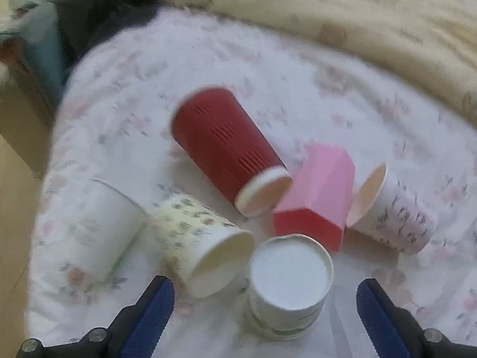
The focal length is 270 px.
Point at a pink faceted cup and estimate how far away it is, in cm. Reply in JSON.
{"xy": [317, 196], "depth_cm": 20.7}
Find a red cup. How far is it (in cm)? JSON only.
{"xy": [226, 153], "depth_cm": 23.7}
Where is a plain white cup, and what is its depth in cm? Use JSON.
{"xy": [104, 227], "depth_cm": 20.2}
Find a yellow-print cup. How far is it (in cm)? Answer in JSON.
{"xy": [203, 244], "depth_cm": 18.1}
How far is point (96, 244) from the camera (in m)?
0.197
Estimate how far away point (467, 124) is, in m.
0.323
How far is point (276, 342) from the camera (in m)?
0.205
